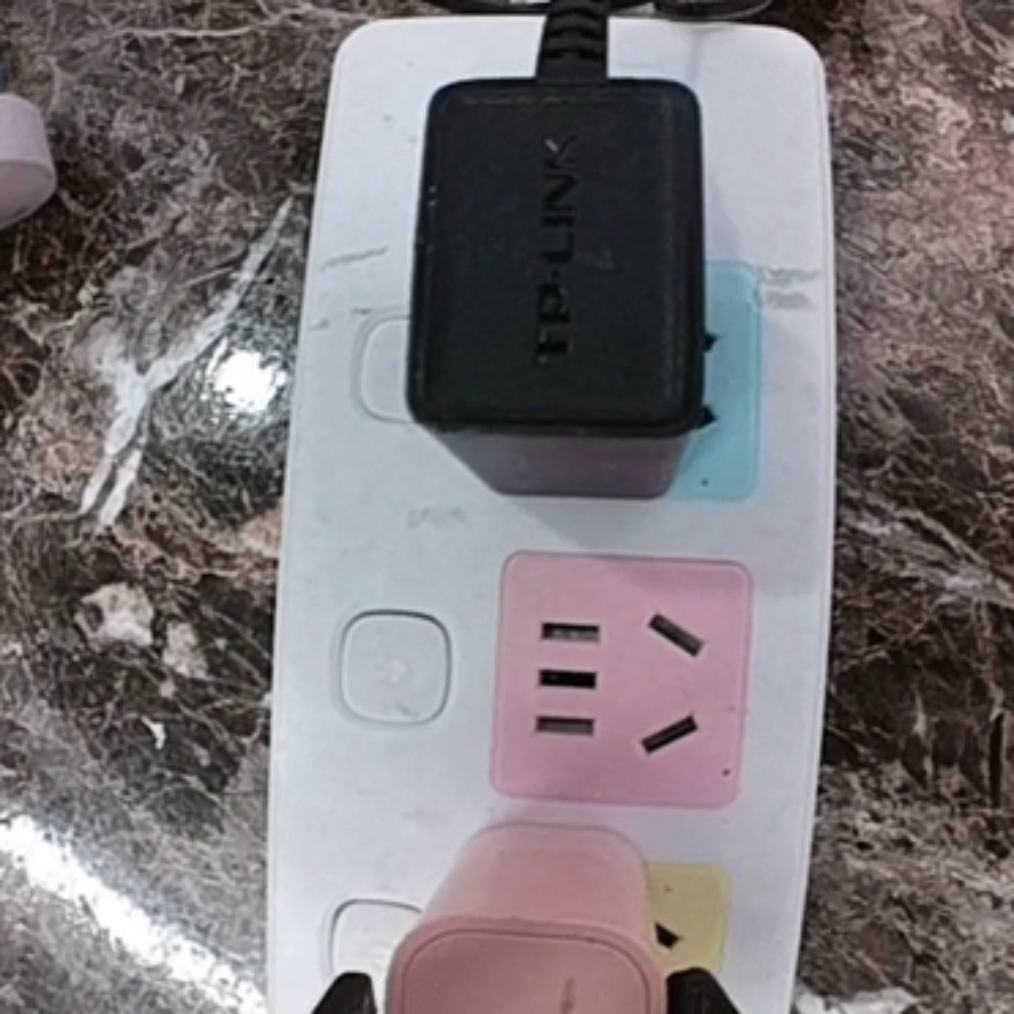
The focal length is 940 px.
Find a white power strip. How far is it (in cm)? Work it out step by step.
Location: (449, 610)
Opposite edges: (286, 531), (833, 554)
Span in the image = sqrt((833 - 286)**2 + (554 - 531)**2) = 547 px
True span ~ 7.6 cm
Depth = focal length * true span / span in the image = 940 * 7.6 / 547 = 13.1 cm
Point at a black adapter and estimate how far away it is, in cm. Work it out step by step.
Location: (558, 337)
Opposite edges: (419, 237), (703, 248)
Span in the image = sqrt((703 - 419)**2 + (248 - 237)**2) = 284 px
True span ~ 2.5 cm
Depth = focal length * true span / span in the image = 940 * 2.5 / 284 = 8.3 cm
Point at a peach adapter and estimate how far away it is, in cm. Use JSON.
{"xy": [528, 985], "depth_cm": 8.2}
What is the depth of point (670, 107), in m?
0.079
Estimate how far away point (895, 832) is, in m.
0.149
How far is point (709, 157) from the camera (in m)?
0.127
